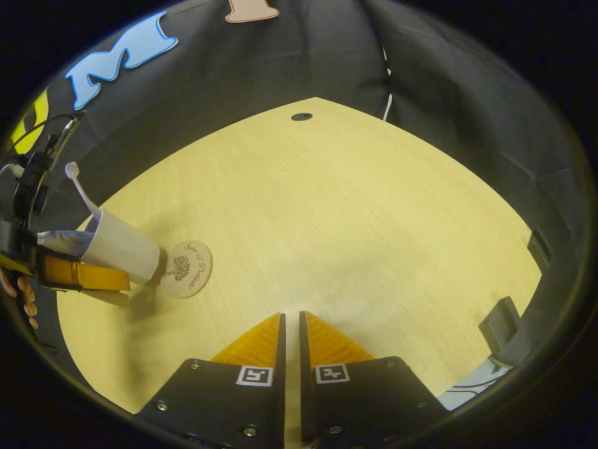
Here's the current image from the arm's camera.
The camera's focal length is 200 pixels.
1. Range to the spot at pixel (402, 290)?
175 mm
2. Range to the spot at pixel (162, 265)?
241 mm
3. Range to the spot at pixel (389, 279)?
186 mm
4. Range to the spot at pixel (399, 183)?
258 mm
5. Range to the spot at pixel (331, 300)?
186 mm
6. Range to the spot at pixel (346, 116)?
404 mm
